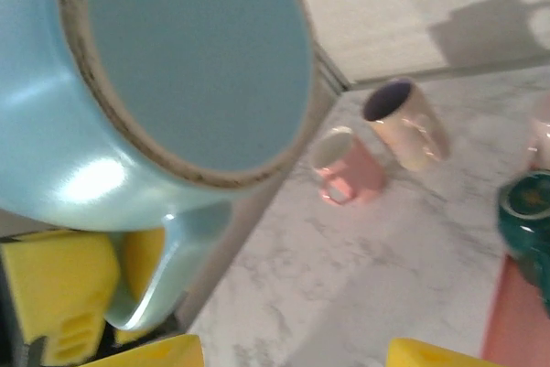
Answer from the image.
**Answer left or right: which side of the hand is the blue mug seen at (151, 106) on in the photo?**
Left

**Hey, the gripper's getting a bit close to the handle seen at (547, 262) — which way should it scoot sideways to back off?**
Left

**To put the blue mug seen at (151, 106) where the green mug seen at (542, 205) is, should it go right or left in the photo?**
Right

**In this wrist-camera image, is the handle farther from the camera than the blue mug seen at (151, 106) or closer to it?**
Farther

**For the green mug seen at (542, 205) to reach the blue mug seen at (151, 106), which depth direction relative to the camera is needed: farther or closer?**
Closer

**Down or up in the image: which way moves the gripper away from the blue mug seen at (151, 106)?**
Down

